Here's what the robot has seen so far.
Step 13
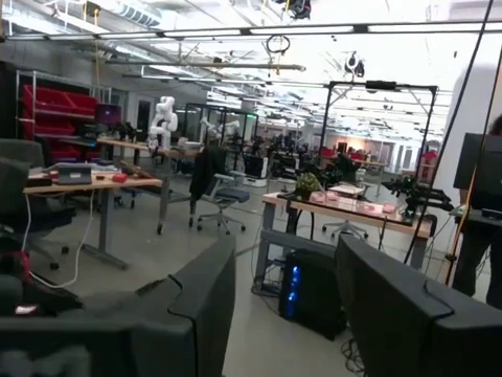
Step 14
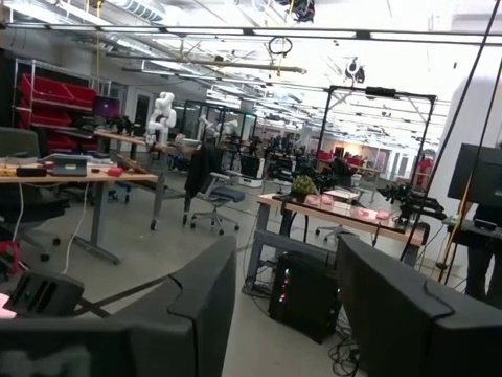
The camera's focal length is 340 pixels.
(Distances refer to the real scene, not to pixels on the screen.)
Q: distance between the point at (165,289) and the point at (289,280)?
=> 2.49 m
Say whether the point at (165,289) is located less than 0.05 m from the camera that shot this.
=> no
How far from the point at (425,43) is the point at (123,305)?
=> 3.35 m
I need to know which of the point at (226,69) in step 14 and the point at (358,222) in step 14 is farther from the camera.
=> the point at (226,69) in step 14
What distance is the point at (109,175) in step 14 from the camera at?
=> 2.62 m
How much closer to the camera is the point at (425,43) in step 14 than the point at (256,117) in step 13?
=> 2.38 m
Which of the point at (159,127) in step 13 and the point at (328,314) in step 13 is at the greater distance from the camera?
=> the point at (159,127) in step 13
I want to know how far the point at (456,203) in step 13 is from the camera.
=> 2.52 m
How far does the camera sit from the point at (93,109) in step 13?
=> 4.84 m
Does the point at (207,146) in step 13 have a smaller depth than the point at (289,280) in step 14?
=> no
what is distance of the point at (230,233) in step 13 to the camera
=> 4.05 m
